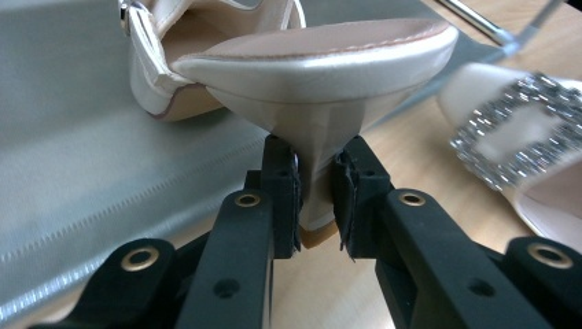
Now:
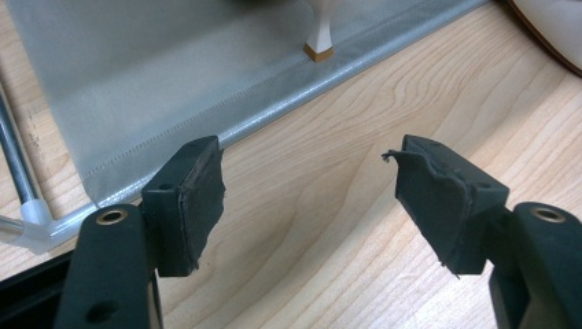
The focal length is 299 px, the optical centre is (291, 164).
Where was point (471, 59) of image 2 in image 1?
[416, 159]
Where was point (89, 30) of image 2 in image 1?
out of view
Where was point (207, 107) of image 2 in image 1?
[88, 216]
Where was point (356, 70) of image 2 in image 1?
hidden
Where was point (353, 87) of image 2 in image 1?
hidden
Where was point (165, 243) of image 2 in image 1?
on the gripper
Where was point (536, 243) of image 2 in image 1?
on the gripper
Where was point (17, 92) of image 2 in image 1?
out of view
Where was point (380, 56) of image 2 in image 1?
hidden
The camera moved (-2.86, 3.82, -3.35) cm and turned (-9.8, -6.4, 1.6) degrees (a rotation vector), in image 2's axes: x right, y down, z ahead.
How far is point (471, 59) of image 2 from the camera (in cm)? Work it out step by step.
In image 1: (416, 159)
Lens distortion: small
Corrected for the turn = (416, 159) rotated by (9.8, 6.4, -1.6) degrees = (459, 101)
Disparity in y = 101 - 59 = 42 px
Pixels from centre = 101 - 164 = -63 px
Depth = (focal length · move down - pixels from centre · move ahead) / disparity = (299 · 3.82 - (-63) · (-3.35)) / 42 = (1142.18 - 211.05) / 42 = 931.13 / 42 = 22.2 cm
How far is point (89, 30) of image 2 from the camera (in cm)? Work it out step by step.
In image 1: out of view, so can't triangulate
Depth by eye ≈ 21.3 cm
